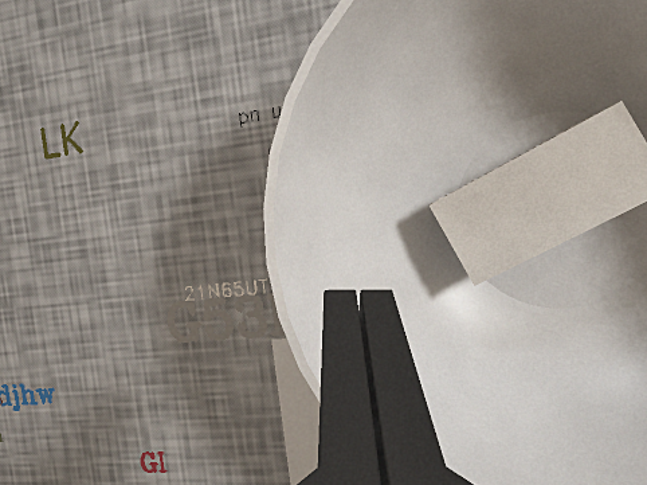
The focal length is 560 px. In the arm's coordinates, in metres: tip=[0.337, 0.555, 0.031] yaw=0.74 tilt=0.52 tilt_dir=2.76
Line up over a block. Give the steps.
Block: at (551, 194)
Going straight down, the gripper lands at: (399, 250)
Offset right in the picture ≈ 0.051 m
Offset up in the picture ≈ 0.021 m
Picture right, in the arm's axes = (cos(yaw), sin(yaw)) = (cos(0.74), sin(0.74)) = (0.738, 0.674)
Picture up, in the arm's axes = (-sin(yaw), cos(yaw)) = (-0.674, 0.738)
Move = offset right * picture right + offset up * picture up = 0.051 * (0.738, 0.674) + 0.021 * (-0.674, 0.738) = (0.023, 0.050) m
Target = tip + move = (0.337, 0.555) + (0.023, 0.050) = (0.360, 0.605) m
Distance to move = sqrt(0.023^2 + 0.050^2) = 0.055 m
Already lined up (within 0.02 m)? 0.055 >= 0.02, so no
